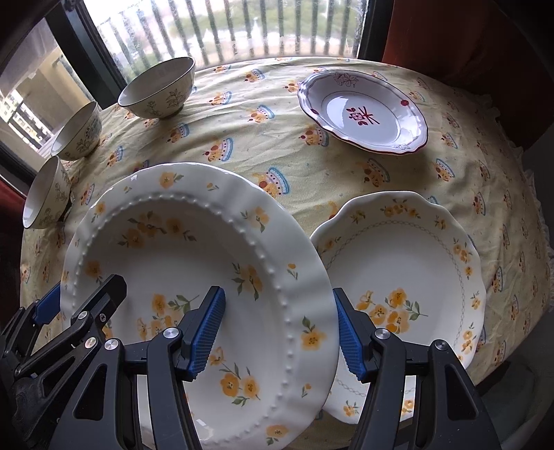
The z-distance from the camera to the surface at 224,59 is 12.5 in.
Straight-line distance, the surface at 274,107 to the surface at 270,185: 5.1 in.
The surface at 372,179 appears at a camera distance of 8.3 in.
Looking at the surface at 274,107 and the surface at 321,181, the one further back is the surface at 274,107.
